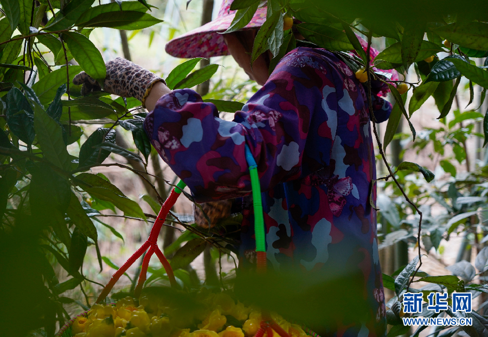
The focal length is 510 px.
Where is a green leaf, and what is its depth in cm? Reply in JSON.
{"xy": [122, 21], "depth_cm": 95.1}
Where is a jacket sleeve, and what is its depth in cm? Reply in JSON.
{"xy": [250, 125], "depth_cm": 92.2}
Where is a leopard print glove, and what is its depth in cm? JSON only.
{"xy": [121, 80], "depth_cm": 105.9}
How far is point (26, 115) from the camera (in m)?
0.876
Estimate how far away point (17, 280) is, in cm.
46.8
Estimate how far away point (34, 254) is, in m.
0.459
